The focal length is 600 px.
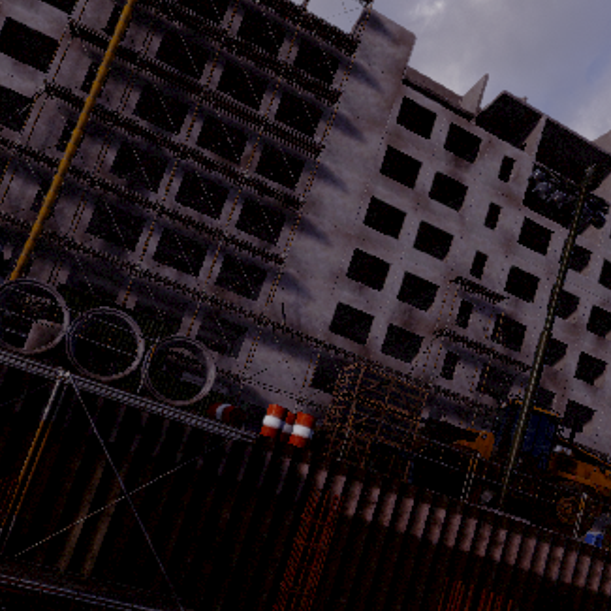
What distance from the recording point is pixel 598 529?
4379cm

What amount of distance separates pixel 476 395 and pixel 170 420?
110 ft

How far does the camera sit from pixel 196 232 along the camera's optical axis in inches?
1545

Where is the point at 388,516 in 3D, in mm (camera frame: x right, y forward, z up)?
(2133, 14675, -5412)

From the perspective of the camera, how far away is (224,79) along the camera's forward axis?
45.4 metres

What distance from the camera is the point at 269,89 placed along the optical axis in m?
42.9

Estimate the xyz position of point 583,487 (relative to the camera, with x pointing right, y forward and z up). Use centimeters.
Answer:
(933, 1896, -610)

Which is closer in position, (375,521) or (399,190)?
(375,521)

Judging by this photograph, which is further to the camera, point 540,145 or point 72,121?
point 540,145

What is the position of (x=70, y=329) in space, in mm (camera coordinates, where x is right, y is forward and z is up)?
(-5298, 14019, -644)

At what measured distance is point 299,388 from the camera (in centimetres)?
3931

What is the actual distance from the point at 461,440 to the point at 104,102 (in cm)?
3110

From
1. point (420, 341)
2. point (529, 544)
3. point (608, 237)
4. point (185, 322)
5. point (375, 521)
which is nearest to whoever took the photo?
point (375, 521)

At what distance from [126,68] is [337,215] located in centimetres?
1559

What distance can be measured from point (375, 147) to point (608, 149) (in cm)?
2324

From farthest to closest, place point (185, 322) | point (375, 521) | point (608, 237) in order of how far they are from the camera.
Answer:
1. point (608, 237)
2. point (185, 322)
3. point (375, 521)

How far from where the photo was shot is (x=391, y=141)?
147 feet

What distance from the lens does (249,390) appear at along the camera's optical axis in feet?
126

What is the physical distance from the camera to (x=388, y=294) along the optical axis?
4248 centimetres

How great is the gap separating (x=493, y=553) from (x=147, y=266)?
93.7ft

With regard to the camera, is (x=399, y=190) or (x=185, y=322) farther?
(x=399, y=190)

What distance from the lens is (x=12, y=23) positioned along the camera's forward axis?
40.4 metres

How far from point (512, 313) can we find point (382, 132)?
16123 millimetres
